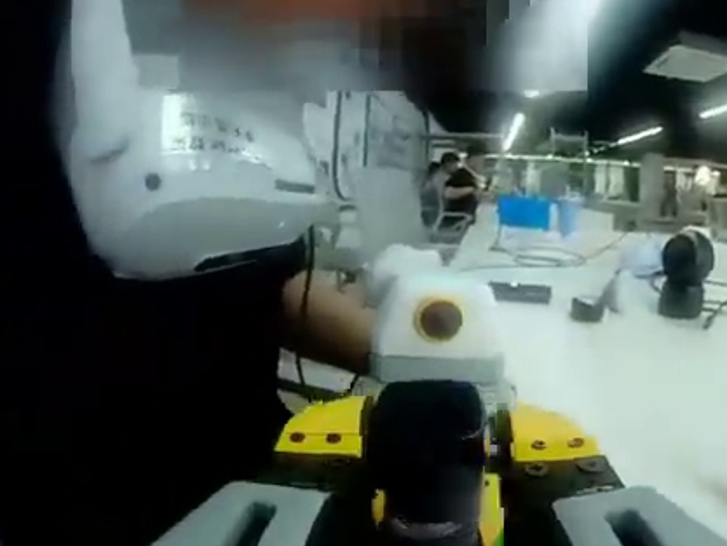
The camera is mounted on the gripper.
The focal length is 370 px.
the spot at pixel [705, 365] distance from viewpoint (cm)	27.8
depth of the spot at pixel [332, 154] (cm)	286.9
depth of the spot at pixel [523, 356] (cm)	38.7
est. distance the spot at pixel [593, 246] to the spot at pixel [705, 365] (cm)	85.8
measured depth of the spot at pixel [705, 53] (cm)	180.7
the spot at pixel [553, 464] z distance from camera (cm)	6.7
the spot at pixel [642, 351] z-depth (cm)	34.6
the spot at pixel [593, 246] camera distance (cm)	103.0
